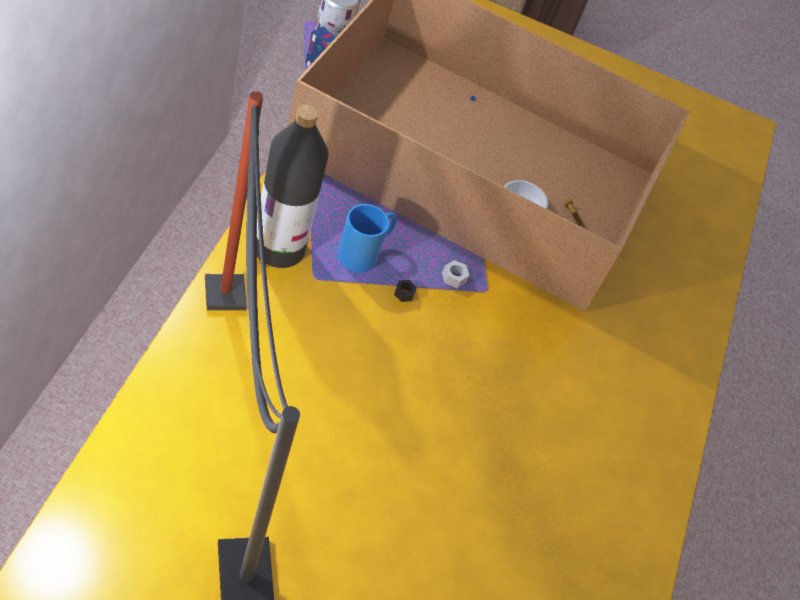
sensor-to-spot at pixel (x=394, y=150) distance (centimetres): 185
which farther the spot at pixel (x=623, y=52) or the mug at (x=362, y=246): spot at pixel (x=623, y=52)
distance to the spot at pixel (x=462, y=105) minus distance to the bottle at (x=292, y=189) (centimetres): 48
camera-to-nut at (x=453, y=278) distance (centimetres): 186
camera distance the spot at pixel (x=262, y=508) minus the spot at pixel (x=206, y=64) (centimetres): -123
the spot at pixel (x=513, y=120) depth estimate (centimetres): 215
